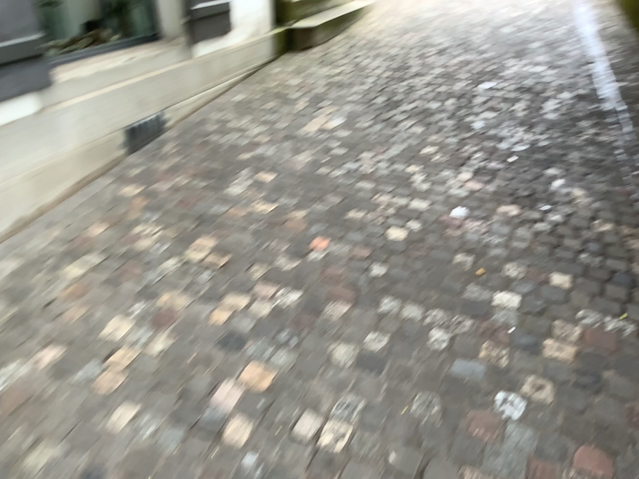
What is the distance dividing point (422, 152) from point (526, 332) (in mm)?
1523

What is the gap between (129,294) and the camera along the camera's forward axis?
2090 mm

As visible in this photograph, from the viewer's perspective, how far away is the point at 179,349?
185 centimetres

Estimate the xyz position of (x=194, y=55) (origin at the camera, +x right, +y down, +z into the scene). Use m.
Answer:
(-0.82, -1.27, 3.62)

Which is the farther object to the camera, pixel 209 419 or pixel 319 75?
pixel 319 75

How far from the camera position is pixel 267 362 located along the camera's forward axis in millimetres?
1793

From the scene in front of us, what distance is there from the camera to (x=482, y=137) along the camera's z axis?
11.0 ft

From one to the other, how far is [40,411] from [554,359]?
5.48ft

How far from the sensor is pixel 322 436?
60.7 inches

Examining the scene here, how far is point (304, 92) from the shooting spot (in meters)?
4.16

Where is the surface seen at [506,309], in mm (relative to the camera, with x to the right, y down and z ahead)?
(729, 263, 2000)

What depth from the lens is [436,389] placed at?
169 cm

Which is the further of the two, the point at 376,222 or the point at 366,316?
the point at 376,222

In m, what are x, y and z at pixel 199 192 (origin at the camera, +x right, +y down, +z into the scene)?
(-0.60, -0.25, 2.77)

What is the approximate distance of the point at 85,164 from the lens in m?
2.86

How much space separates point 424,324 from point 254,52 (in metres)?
3.18

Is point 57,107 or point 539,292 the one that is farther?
point 57,107

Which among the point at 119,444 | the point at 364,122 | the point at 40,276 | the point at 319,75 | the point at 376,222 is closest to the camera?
the point at 119,444

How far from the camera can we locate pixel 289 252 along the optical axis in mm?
2320

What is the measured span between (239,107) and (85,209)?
5.25 ft

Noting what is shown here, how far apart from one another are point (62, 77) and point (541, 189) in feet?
8.38

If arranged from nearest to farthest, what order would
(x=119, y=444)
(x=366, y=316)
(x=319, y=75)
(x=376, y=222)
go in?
(x=119, y=444)
(x=366, y=316)
(x=376, y=222)
(x=319, y=75)

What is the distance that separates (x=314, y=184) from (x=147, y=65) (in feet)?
4.49
